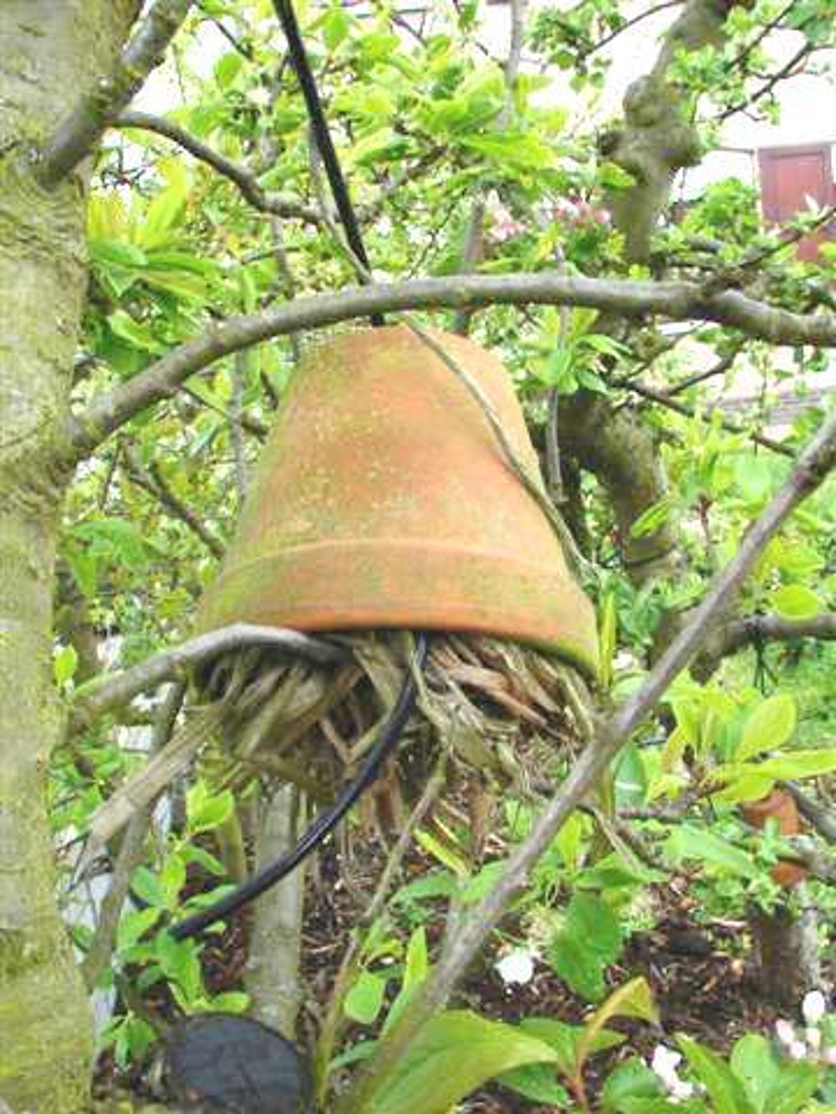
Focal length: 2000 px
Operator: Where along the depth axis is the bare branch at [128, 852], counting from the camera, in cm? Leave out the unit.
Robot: 82.4
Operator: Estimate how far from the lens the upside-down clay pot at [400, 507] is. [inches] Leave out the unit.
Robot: 28.8
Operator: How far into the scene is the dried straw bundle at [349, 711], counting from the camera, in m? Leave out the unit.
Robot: 0.746
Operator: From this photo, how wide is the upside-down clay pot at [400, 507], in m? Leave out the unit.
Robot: 0.134
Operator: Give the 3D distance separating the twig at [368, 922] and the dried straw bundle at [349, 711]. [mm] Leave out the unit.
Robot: 78
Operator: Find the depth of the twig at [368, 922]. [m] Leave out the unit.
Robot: 0.732
